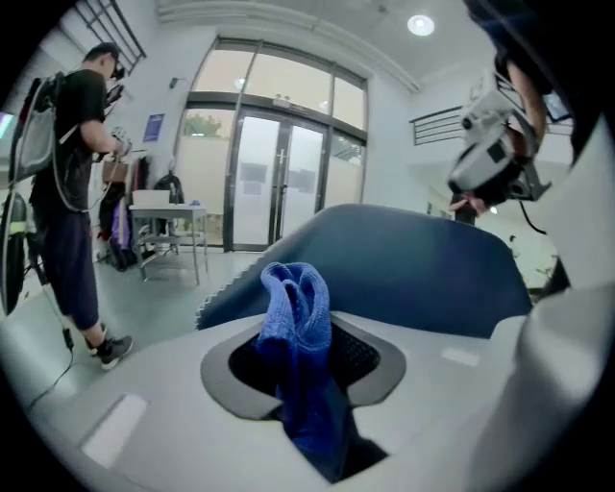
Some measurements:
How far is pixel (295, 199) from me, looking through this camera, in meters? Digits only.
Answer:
2.53
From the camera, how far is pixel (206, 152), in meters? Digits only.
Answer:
1.84
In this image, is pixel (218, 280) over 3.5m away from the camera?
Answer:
No
